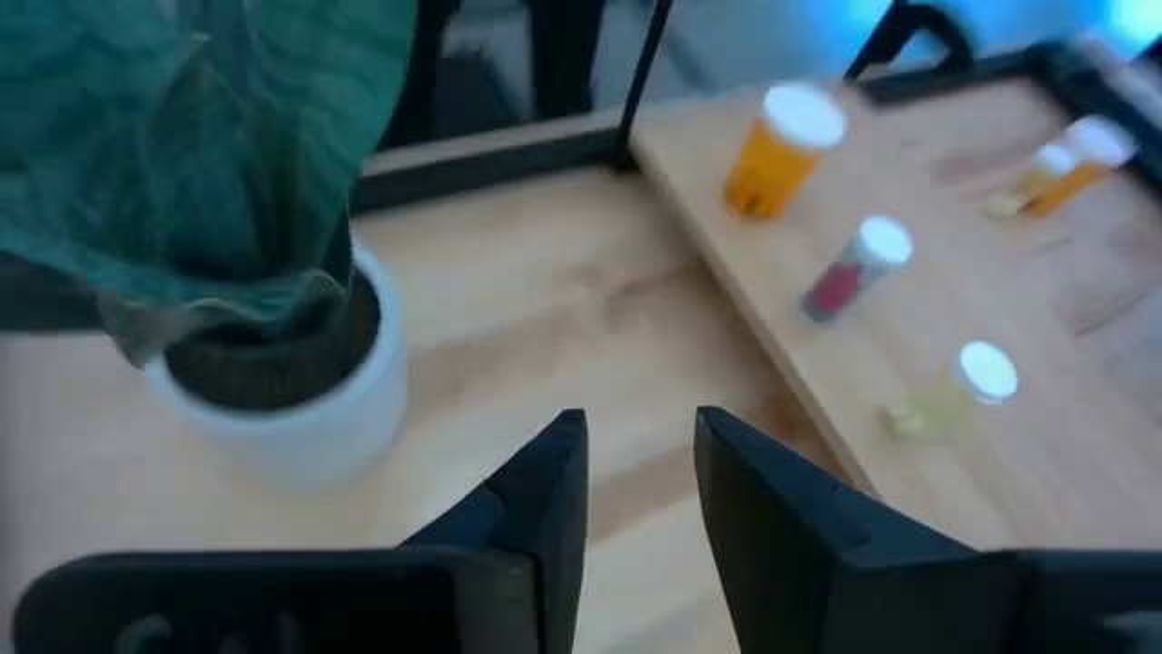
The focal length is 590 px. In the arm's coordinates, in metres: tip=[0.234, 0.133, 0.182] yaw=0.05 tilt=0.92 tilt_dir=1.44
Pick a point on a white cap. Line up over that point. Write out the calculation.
White cap: at (805, 118)
Spot straight below the gripper: (513, 587)
Error right in the image ~ 0.120 m
Error up in the image ~ 0.208 m
Image right, in the arm's axes = (cos(yaw), sin(yaw)) = (cos(0.05), sin(0.05)) = (0.999, 0.050)
Image up, in the arm's axes = (-sin(yaw), cos(yaw)) = (-0.050, 0.999)
Move = error right * image right + error up * image up = 0.120 * (0.999, 0.050) + 0.208 * (-0.050, 0.999) = (0.109, 0.214) m
Goal = tip + move = (0.234, 0.133) + (0.109, 0.214) = (0.343, 0.347) m
Distance to move = sqrt(0.109**2 + 0.214**2) = 0.240 m
Lined up before the move (within 0.02 m)? 0.240 >= 0.02, so no
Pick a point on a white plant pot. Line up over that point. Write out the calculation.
White plant pot: at (304, 444)
Spot straight below the gripper: (513, 587)
Error right in the image ~ -0.091 m
Error up in the image ~ 0.041 m
Image right, in the arm's axes = (cos(yaw), sin(yaw)) = (cos(0.05), sin(0.05)) = (0.999, 0.050)
Image up, in the arm's axes = (-sin(yaw), cos(yaw)) = (-0.050, 0.999)
Move = error right * image right + error up * image up = -0.091 * (0.999, 0.050) + 0.041 * (-0.050, 0.999) = (-0.093, 0.036) m
Goal = tip + move = (0.234, 0.133) + (-0.093, 0.036) = (0.141, 0.169) m
Distance to move = sqrt((-0.093)**2 + 0.036**2) = 0.100 m
Lined up before the move (within 0.02 m)? 0.100 >= 0.02, so no
